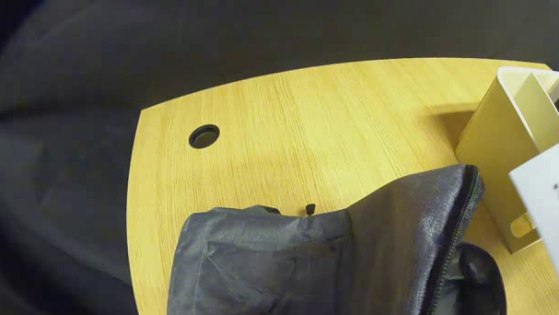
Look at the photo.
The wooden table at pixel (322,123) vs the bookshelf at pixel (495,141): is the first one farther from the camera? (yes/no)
yes

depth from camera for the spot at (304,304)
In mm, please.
297 millimetres

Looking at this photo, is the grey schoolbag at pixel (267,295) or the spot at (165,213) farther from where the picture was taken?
the spot at (165,213)

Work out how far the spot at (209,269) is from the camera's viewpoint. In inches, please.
13.2 inches

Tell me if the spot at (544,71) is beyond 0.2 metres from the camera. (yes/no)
yes

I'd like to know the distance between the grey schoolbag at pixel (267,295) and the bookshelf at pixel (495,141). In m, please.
0.382 metres

